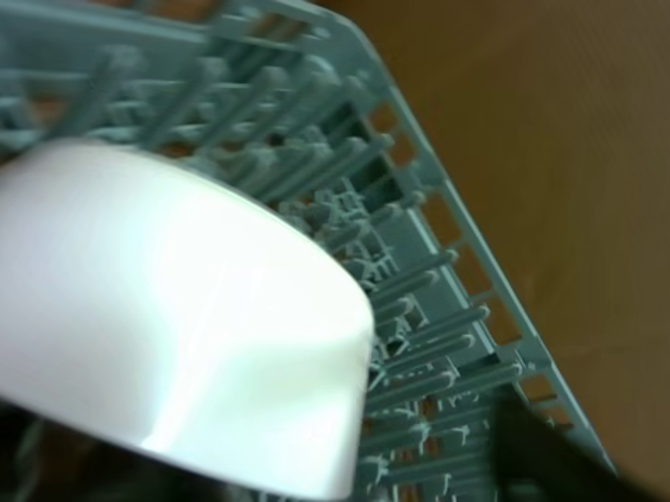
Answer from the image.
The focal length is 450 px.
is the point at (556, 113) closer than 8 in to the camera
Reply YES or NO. NO
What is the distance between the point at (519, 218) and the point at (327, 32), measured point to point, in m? 0.287 m
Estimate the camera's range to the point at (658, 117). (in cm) Looks like 41.7 cm.
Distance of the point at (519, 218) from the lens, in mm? Its depth is about 495 mm.
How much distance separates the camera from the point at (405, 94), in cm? I'd estimate 52.1 cm.
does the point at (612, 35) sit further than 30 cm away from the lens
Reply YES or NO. YES
